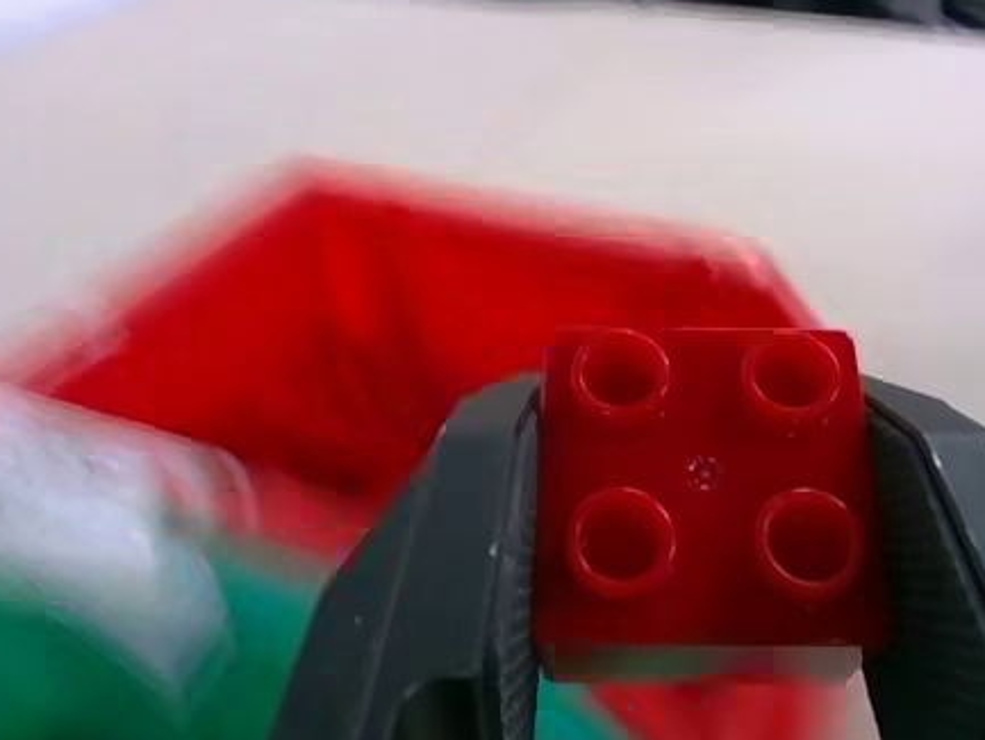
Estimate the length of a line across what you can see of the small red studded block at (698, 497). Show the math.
Physical size ≈ 3.2 cm
Edges: (683, 329), (712, 647)
Size in pixels = √((712 - 683)² + (647 - 329)²) = 319 px
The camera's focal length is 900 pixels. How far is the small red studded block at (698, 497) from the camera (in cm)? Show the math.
Depth = focal length × physical size / size in pixels = 900 × 3.2 / 319 = 9.0 cm
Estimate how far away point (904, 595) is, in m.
0.08
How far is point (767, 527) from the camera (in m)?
0.08
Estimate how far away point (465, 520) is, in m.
0.07
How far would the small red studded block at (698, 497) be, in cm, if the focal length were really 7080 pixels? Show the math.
Depth = focal length × physical size / size in pixels = 7080 × 3.2 / 319 = 71.0 cm
